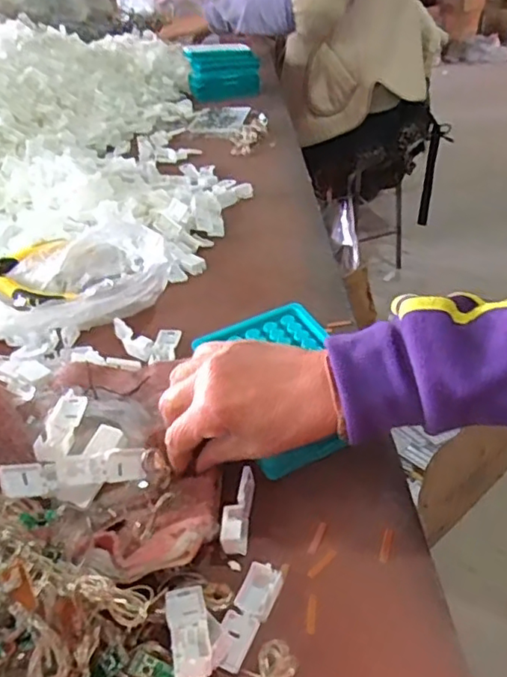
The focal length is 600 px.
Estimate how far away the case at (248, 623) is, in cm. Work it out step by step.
Endpoints: (271, 566), (219, 668)
Real size: about 6.1 cm
Size in the image = sqrt((271 - 219)^2 + (668 - 566)^2) = 114 px
Depth = focal length * real size / size in the image = 600 * 6.1 / 114 = 32.1 cm
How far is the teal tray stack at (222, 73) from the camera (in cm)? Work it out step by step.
Endpoints: (188, 76), (260, 76)
Real size: about 14.6 cm
Size in the image = 260 - 188 = 72 px
Depth = focal length * real size / size in the image = 600 * 14.6 / 72 = 121.7 cm
